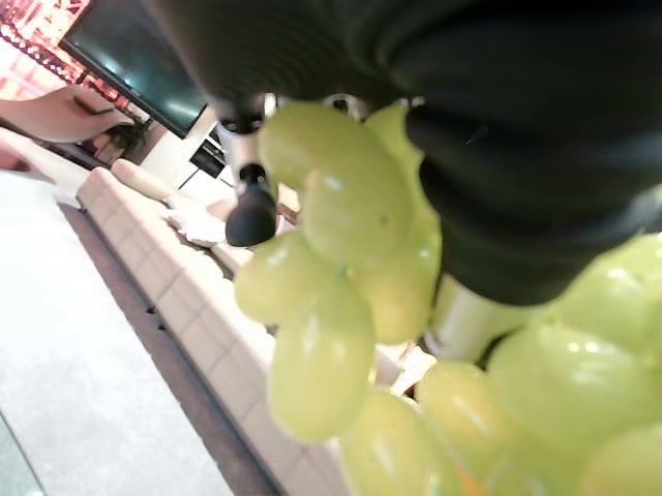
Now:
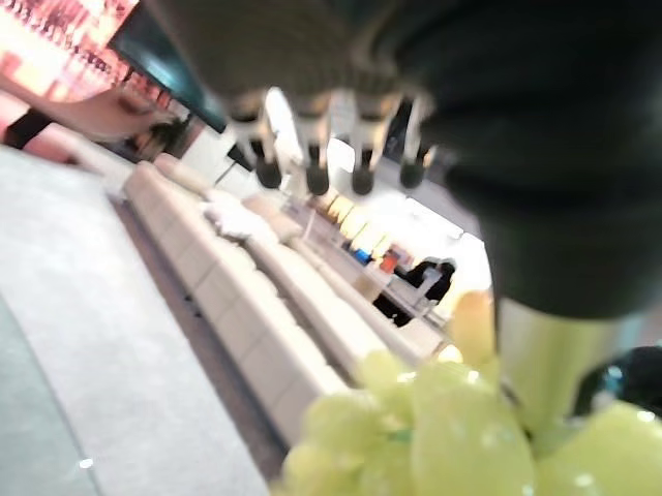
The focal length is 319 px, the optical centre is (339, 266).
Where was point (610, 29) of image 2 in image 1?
on the gripper
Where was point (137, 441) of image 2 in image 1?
[96, 465]
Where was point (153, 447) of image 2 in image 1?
[115, 471]
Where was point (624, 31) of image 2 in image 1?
on the gripper
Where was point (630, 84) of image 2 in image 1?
on the gripper
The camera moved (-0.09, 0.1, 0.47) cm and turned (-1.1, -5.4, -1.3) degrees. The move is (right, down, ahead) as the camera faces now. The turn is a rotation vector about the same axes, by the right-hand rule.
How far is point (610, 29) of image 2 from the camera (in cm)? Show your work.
Same point in image 1: it moves with the camera, so can't triangulate
Depth ≈ 3.6 cm
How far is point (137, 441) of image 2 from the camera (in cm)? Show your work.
Same point in image 1: (96, 465)
Lens distortion: small
Corrected for the turn = (96, 465) rotated by (1.1, 5.4, 1.3) degrees = (139, 440)
Disparity in x = 139 − 137 = 2 px, too small to triangulate
Depth ≈ 96.9 cm
